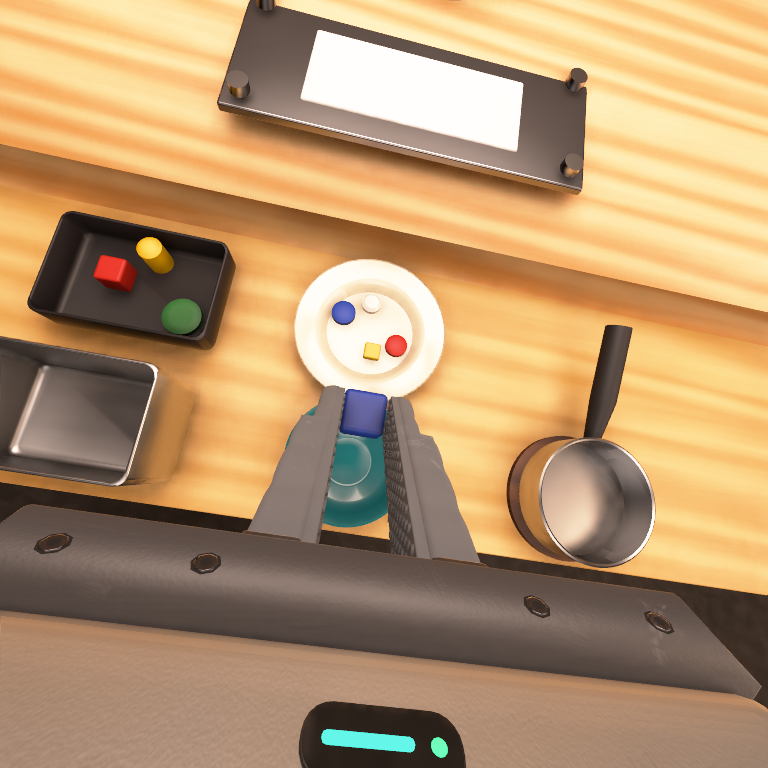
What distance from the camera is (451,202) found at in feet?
1.133

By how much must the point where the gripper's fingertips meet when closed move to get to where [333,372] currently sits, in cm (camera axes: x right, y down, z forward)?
(-3.8, -2.6, 16.6)

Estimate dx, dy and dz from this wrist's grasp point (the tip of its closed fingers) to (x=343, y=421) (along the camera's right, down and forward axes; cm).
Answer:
(-1.1, 0.5, 0.1)

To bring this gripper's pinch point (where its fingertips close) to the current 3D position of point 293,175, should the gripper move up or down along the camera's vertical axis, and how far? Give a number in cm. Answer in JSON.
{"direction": "up", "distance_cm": 19.5}

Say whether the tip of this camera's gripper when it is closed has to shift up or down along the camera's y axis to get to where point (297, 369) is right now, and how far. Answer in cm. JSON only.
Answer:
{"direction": "up", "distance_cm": 2.9}

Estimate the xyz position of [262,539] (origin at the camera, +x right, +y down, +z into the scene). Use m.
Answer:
(-0.023, 0.029, 0.073)

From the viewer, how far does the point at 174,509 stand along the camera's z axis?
101.5 centimetres

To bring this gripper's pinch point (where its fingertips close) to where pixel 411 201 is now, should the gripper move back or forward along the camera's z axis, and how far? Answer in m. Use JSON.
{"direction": "forward", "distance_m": 0.138}

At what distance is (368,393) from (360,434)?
0.074 feet

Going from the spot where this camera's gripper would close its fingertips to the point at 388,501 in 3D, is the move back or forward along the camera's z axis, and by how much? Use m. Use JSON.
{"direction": "back", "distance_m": 0.060}

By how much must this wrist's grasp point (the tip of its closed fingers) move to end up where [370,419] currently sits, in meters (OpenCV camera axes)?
(0.003, 0.004, 0.002)

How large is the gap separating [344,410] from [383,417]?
21 millimetres

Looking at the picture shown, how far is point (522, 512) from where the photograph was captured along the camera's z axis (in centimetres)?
36.6

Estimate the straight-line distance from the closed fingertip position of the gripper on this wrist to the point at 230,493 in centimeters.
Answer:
21.3

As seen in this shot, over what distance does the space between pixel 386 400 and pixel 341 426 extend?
1.11 inches

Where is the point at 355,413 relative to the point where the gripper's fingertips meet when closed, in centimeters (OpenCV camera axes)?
(-0.5, 0.1, 0.2)

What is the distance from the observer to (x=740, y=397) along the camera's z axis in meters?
0.443

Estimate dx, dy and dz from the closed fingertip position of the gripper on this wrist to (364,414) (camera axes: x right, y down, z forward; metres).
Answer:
(0.000, 0.001, 0.003)

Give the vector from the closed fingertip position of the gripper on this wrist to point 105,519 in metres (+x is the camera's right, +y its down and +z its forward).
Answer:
(-0.040, 0.009, -0.138)

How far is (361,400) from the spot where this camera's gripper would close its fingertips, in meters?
0.008
